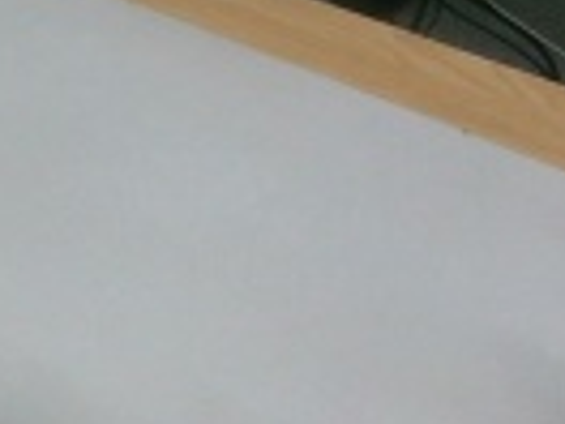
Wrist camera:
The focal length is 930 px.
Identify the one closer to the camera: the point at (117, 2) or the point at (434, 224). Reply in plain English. Going with the point at (434, 224).
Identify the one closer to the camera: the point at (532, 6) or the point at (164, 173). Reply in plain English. Going with the point at (164, 173).
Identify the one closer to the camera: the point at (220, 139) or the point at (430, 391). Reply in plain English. Going with the point at (430, 391).
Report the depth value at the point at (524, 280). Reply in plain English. That's 369 millimeters.
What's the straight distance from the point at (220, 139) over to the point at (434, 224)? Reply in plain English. Approximately 101 millimeters.
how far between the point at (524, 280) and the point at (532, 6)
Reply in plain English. Best guess: 1633 millimeters.
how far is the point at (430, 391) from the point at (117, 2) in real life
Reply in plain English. About 301 millimeters apart.
